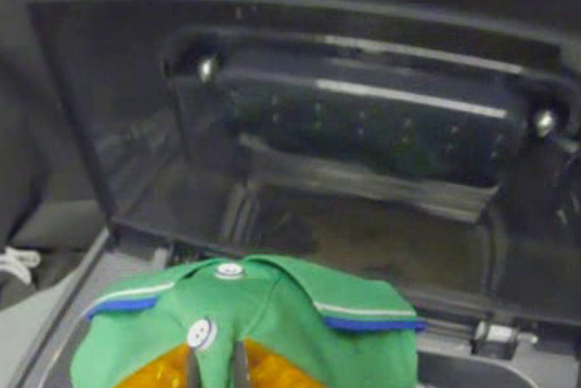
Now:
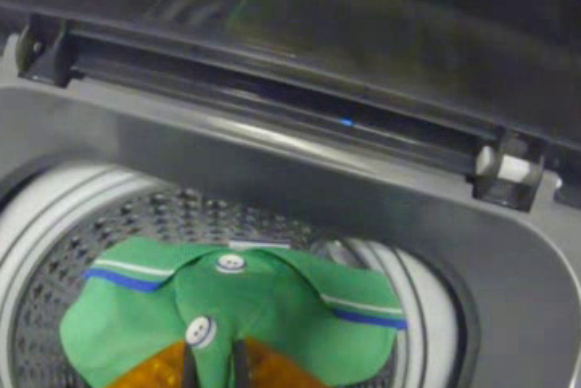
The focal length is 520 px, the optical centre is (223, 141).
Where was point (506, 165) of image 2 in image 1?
[494, 332]
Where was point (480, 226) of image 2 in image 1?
[480, 370]
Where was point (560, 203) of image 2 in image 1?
[536, 351]
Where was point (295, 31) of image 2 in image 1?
[353, 258]
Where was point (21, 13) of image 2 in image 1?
[167, 237]
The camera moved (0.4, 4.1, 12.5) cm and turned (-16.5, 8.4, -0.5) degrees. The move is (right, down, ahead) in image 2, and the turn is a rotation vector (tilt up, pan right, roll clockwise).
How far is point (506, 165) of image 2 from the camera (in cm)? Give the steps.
Match in image 1: (494, 332)
Lens distortion: too large to triangulate
Estimated depth: about 20.1 cm
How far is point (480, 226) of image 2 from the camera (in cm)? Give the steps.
Match in image 1: (480, 370)
Lens distortion: too large to triangulate
Estimated depth: about 20.8 cm
